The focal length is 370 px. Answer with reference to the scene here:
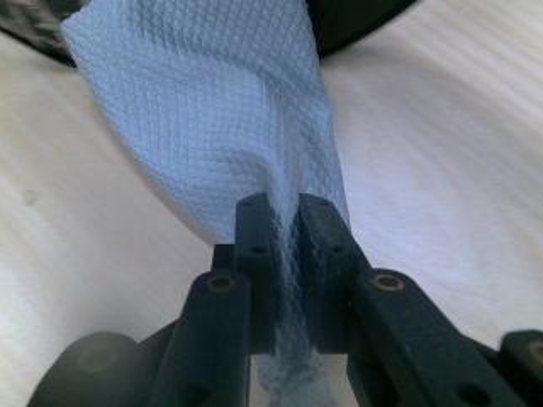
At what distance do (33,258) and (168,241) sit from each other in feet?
0.177

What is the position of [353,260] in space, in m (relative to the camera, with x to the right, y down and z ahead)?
(0.016, 0.011, 0.075)

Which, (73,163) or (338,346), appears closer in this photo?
(338,346)

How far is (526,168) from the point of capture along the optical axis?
5.22 inches

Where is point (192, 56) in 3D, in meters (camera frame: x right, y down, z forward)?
(-0.023, -0.043, 0.106)

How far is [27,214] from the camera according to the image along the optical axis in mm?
138

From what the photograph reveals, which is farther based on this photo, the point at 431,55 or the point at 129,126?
the point at 431,55

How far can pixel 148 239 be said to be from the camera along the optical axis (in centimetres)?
13.4

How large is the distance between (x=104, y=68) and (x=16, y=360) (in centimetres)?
11.0

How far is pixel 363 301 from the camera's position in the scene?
0.222 ft

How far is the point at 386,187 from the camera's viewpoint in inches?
5.26

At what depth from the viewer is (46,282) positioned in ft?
0.437

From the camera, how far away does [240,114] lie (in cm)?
10.5

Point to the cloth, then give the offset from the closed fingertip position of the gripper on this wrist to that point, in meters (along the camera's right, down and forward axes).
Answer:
(229, 119), offset (-0.014, -0.030, -0.008)

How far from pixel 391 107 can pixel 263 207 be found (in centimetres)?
7.4

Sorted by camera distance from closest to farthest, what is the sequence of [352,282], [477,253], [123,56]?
[352,282]
[123,56]
[477,253]

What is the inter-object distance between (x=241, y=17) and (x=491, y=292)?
117mm

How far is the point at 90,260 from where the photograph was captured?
0.439ft
